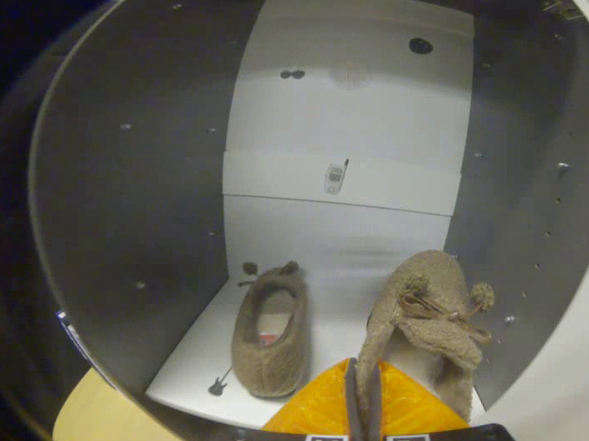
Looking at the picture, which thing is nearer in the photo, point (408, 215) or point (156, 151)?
point (156, 151)

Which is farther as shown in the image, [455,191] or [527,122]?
[455,191]

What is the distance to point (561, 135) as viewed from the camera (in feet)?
0.411

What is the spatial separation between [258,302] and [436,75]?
44.1cm

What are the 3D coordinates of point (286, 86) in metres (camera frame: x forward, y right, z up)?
(0.367, -0.026, 0.230)

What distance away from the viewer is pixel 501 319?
18.1cm

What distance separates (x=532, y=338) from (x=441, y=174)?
297 mm

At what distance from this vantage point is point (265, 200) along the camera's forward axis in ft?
1.375

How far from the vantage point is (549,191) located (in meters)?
0.144

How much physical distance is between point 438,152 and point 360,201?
0.146 metres

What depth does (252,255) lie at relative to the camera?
45.0 cm

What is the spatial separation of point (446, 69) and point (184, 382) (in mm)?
573

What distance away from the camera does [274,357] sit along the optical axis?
194mm

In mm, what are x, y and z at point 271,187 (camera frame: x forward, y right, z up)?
(411, -36, 57)

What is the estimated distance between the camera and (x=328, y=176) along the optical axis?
39.3cm

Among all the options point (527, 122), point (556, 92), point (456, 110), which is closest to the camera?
point (556, 92)

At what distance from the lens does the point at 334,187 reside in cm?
39.5
